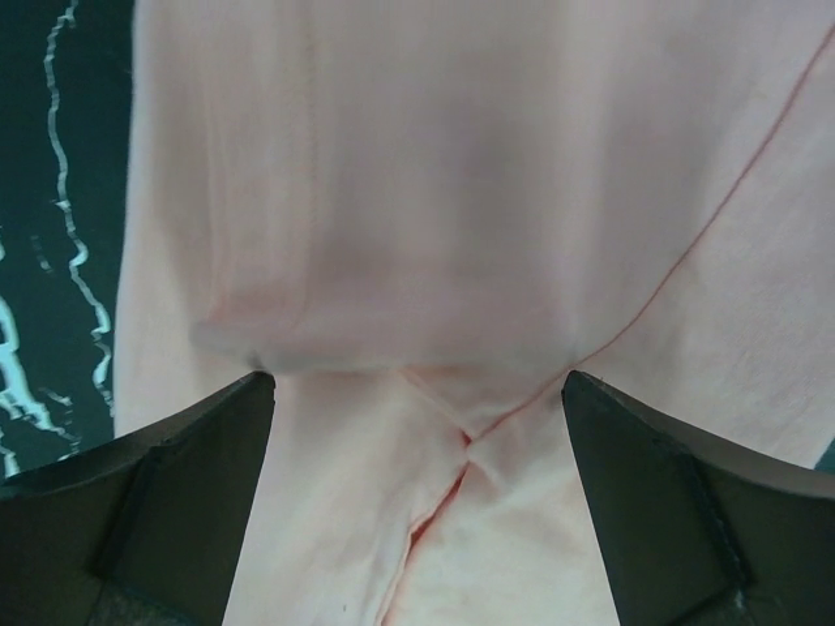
The gap between the jaw tips and the cloth near (410, 208) is about fifty-two millimetres.
